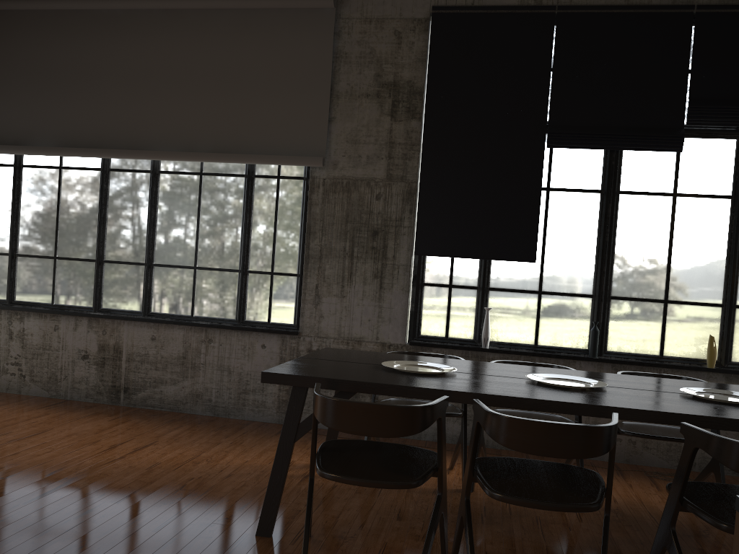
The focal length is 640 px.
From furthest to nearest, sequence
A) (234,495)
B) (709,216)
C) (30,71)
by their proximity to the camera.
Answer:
1. (30,71)
2. (709,216)
3. (234,495)

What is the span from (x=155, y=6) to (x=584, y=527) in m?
6.52

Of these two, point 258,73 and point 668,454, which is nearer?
point 668,454

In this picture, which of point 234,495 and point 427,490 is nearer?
point 234,495

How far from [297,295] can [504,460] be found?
11.9 ft

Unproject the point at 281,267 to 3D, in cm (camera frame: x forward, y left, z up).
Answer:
(690, 95, 33)

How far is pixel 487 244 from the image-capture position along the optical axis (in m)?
6.42

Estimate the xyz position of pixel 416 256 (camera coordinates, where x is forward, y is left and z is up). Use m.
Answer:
(6.62, -0.48, 0.43)

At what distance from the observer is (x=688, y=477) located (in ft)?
10.6

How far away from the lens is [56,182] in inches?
289

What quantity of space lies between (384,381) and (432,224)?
9.94 feet

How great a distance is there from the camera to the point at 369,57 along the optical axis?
659 centimetres

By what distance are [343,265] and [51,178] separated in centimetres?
361

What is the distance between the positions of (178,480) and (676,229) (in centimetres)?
504

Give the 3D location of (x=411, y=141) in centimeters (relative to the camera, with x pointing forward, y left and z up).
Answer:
(652, -43, 160)

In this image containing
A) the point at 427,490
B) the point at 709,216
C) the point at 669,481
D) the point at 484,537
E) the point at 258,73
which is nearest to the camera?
the point at 484,537

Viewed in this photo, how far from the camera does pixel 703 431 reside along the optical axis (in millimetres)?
3101

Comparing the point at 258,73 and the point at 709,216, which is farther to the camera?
the point at 258,73

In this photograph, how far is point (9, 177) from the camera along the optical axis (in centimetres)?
746

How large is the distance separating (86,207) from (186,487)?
4.04m

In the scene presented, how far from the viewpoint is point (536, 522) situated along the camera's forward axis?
14.6 feet

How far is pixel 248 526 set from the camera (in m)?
4.01

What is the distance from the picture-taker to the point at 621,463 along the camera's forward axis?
6.20m
